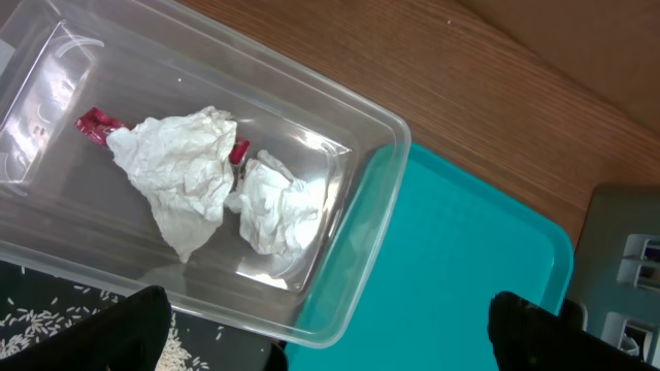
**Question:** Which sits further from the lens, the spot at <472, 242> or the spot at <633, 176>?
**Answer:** Comparing the spot at <633, 176> with the spot at <472, 242>, the object at greater depth is the spot at <633, 176>.

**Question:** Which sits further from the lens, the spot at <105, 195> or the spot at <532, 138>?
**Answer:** Comparing the spot at <532, 138> with the spot at <105, 195>, the object at greater depth is the spot at <532, 138>.

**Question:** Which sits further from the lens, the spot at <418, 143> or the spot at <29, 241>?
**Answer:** Comparing the spot at <29, 241> with the spot at <418, 143>, the object at greater depth is the spot at <418, 143>.

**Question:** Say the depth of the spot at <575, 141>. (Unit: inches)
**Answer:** The distance between the lens and the spot at <575, 141> is 17.9 inches.

